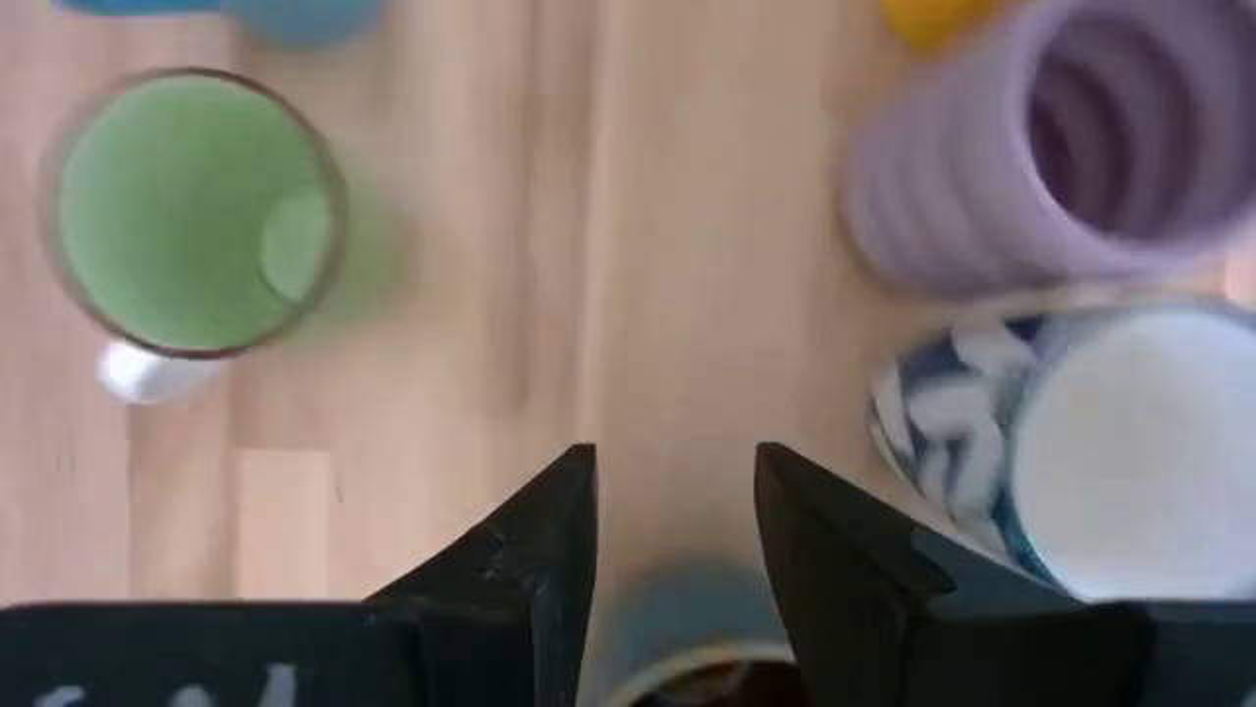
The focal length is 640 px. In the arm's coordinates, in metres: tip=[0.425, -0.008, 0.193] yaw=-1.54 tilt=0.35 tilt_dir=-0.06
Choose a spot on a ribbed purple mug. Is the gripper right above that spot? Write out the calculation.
Ribbed purple mug: at (1080, 148)
Going straight down, the gripper lands at: (636, 398)
Offset right in the picture ≈ 0.148 m
Offset up in the picture ≈ 0.089 m
Picture right, in the arm's axes = (cos(yaw), sin(yaw)) = (cos(-1.54), sin(-1.54)) = (0.031, -1.000)
Picture up, in the arm's axes = (-sin(yaw), cos(yaw)) = (1.000, 0.031)
Move = offset right × picture right + offset up × picture up = 0.148 × (0.031, -1.000) + 0.089 × (1.000, 0.031) = (0.094, -0.145) m
Goal = tip + move = (0.425, -0.008) + (0.094, -0.145) = (0.519, -0.153) m
Distance to move = √(0.094² + (-0.145)²) = 0.173 m
Lined up (within 0.02 m)? 0.173 ≥ 0.02, so no
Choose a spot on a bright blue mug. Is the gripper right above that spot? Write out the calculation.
Bright blue mug: at (316, 30)
Going straight down, the gripper lands at: (636, 398)
Offset right in the picture ≈ -0.142 m
Offset up in the picture ≈ 0.162 m
Picture right, in the arm's axes = (cos(yaw), sin(yaw)) = (cos(-1.54), sin(-1.54)) = (0.031, -1.000)
Picture up, in the arm's axes = (-sin(yaw), cos(yaw)) = (1.000, 0.031)
Move = offset right × picture right + offset up × picture up = -0.142 × (0.031, -1.000) + 0.162 × (1.000, 0.031) = (0.158, 0.147) m
Goal = tip + move = (0.425, -0.008) + (0.158, 0.147) = (0.583, 0.139) m
Distance to move = √(0.158² + 0.147²) = 0.216 m
Lined up (within 0.02 m)? 0.216 ≥ 0.02, so no
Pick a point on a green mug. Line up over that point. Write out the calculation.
Green mug: at (199, 209)
Going straight down, the gripper lands at: (636, 398)
Offset right in the picture ≈ -0.168 m
Offset up in the picture ≈ 0.073 m
Picture right, in the arm's axes = (cos(yaw), sin(yaw)) = (cos(-1.54), sin(-1.54)) = (0.031, -1.000)
Picture up, in the arm's axes = (-sin(yaw), cos(yaw)) = (1.000, 0.031)
Move = offset right × picture right + offset up × picture up = -0.168 × (0.031, -1.000) + 0.073 × (1.000, 0.031) = (0.068, 0.170) m
Goal = tip + move = (0.425, -0.008) + (0.068, 0.170) = (0.493, 0.162) m
Distance to move = √(0.068² + 0.170²) = 0.183 m
Lined up before the move (within 0.02 m)? 0.183 ≥ 0.02, so no
